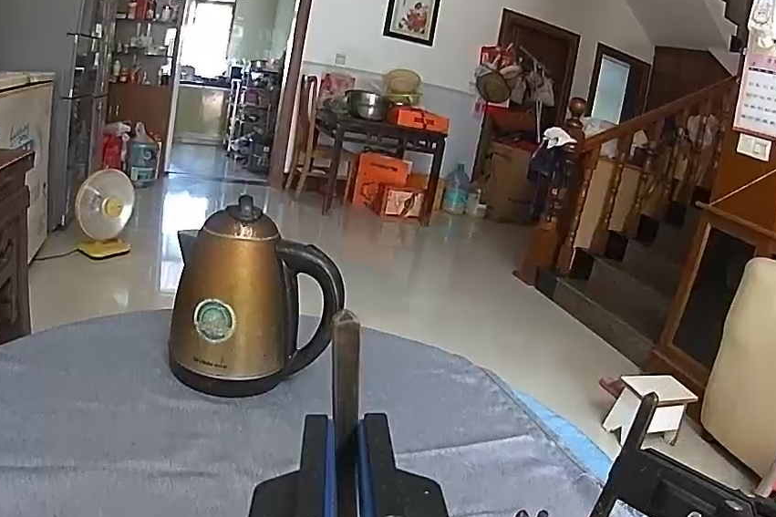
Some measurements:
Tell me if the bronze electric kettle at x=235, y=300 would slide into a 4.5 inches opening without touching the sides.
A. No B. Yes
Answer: A
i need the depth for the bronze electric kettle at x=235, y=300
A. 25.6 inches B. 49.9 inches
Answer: A
